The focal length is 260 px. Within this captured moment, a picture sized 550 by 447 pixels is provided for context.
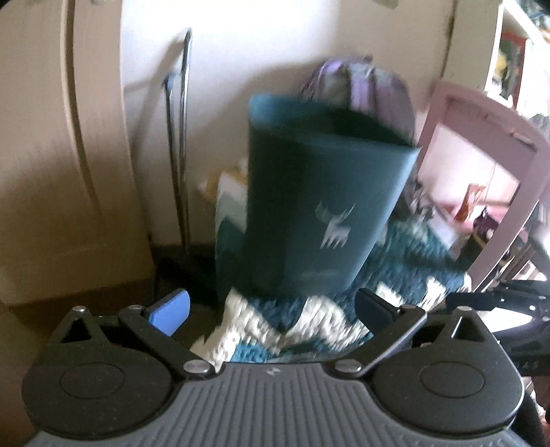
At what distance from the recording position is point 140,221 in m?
0.724

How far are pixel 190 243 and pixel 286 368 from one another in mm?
912

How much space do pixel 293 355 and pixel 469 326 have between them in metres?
0.499

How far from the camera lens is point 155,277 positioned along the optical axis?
0.856m

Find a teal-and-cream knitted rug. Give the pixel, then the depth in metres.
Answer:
(303, 327), 0.422 metres

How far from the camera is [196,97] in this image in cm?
60.9

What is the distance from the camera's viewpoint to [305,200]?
0.963 ft

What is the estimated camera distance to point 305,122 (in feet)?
1.451

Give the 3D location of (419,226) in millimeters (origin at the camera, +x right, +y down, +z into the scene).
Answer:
(428, -14, 660)

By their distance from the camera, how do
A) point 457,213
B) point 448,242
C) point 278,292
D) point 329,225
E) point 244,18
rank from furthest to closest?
point 457,213 > point 448,242 > point 244,18 > point 278,292 > point 329,225

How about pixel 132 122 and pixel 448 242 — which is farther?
pixel 448 242

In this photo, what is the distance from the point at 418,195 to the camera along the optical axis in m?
0.649

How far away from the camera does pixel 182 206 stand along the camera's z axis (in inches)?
29.06

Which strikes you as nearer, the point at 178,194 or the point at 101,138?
the point at 101,138

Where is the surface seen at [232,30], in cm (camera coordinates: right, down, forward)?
(-10.2, -51.4, 50.5)

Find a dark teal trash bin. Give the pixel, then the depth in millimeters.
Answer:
(323, 206), 300 millimeters

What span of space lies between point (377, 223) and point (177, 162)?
0.545 meters

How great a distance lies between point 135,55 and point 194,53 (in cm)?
16.2

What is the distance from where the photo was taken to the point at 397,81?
1.897ft
